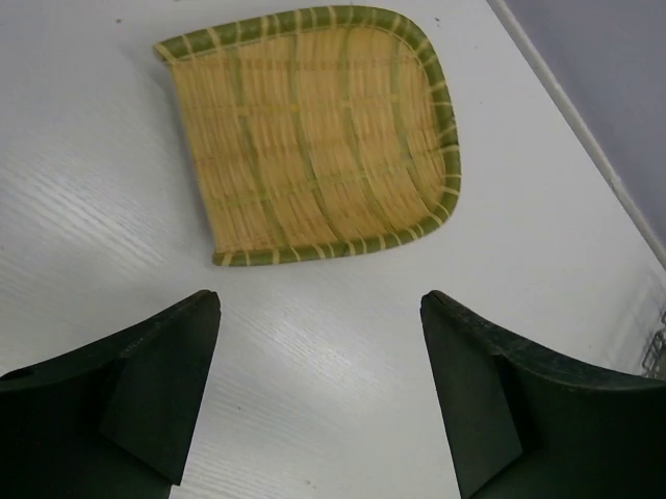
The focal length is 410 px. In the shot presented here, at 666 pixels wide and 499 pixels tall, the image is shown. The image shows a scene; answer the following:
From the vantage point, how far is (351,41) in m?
0.283

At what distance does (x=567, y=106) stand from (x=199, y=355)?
20.25 inches

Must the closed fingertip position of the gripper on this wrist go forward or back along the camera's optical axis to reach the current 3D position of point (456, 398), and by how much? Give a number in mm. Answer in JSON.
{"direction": "back", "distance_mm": 34}

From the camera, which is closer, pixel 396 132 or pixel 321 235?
pixel 321 235

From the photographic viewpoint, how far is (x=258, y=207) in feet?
0.819

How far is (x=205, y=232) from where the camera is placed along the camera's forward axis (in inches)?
10.05

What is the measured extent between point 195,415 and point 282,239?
13.9 cm

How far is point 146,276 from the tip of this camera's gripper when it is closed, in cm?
13.7

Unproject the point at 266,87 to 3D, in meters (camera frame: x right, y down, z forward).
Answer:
(-0.043, -0.105, 0.254)

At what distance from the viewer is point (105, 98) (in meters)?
0.227

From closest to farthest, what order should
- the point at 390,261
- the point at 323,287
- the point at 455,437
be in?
the point at 455,437 < the point at 323,287 < the point at 390,261

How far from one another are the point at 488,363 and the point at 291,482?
0.806 feet

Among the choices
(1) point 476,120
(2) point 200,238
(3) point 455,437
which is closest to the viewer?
(3) point 455,437

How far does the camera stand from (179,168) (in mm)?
247

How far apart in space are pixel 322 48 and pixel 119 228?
0.174 meters

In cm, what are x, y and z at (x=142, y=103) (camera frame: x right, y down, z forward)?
(-11.4, -8.9, 23.6)

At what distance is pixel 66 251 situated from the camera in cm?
21.7

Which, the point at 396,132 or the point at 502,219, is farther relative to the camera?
the point at 502,219

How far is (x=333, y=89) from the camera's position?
0.286 metres

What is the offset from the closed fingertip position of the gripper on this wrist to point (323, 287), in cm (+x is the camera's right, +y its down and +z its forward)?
(-0.4, 0.7, 14.9)

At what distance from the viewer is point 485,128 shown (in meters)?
0.393

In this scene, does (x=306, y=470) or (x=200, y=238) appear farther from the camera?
(x=306, y=470)

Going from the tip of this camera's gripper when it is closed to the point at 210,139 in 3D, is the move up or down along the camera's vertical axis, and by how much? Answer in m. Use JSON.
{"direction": "up", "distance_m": 0.083}

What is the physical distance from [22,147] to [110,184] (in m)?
0.043

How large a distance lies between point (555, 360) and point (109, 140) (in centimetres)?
24.2

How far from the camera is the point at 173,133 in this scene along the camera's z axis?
0.805ft

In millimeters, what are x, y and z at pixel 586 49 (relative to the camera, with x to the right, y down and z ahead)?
(265, -218, 425)
